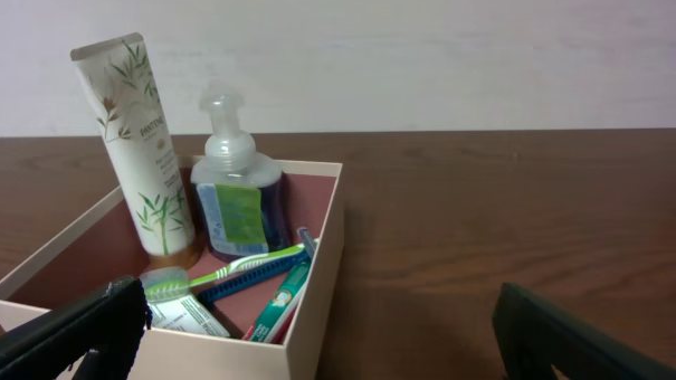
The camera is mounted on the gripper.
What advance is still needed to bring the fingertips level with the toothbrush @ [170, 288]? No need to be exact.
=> approximately 14 cm
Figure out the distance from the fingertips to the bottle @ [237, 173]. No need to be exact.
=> approximately 21 cm
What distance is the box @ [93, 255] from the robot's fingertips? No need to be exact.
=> approximately 26 cm
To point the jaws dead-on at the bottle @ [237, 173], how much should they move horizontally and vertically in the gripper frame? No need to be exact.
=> left: 6 cm / down: 5 cm
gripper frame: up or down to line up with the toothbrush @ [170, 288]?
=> down
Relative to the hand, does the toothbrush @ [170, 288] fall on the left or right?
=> left
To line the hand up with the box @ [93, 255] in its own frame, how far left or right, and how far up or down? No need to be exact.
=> left: 18 cm / down: 11 cm
